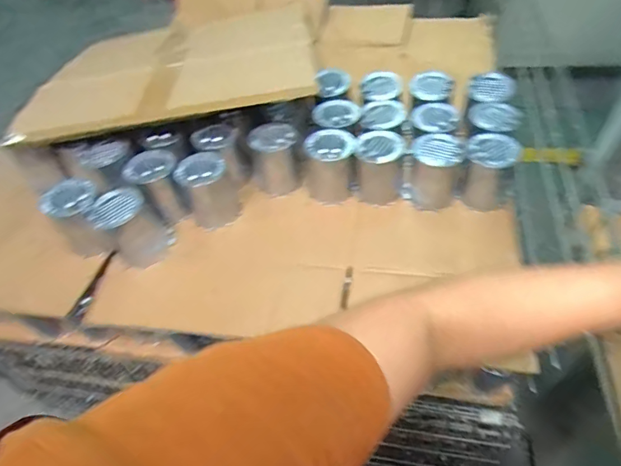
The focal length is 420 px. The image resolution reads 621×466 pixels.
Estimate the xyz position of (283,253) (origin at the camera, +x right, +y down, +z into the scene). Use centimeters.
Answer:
(-4.3, 3.4, 69.6)

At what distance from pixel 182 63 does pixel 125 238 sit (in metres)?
0.40

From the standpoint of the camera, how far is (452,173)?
73.7cm

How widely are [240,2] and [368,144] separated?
667 mm

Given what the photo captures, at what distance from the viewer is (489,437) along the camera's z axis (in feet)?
2.42

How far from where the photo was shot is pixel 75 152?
32.34 inches

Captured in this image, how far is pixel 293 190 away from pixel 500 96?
448mm

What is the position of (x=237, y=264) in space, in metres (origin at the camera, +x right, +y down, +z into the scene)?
(-0.119, 0.051, 0.699)

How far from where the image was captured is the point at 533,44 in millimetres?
1719

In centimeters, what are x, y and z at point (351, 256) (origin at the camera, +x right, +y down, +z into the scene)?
(7.5, 4.1, 72.9)

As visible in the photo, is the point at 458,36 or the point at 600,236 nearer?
the point at 600,236

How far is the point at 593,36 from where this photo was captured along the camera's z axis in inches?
65.49

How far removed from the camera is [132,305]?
74.4cm

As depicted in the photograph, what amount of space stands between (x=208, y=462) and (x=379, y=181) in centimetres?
68.8

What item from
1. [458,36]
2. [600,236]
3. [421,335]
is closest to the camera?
[421,335]

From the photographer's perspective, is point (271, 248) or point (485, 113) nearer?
point (271, 248)

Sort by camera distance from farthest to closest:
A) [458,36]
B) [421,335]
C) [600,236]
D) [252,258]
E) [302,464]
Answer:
[458,36] > [252,258] > [600,236] > [421,335] > [302,464]

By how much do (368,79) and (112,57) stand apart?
0.56 m

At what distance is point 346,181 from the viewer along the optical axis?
800 millimetres

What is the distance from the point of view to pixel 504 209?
2.394ft

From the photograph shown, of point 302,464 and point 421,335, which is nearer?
point 302,464

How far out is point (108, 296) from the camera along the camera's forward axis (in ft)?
2.44

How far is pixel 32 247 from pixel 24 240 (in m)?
0.03
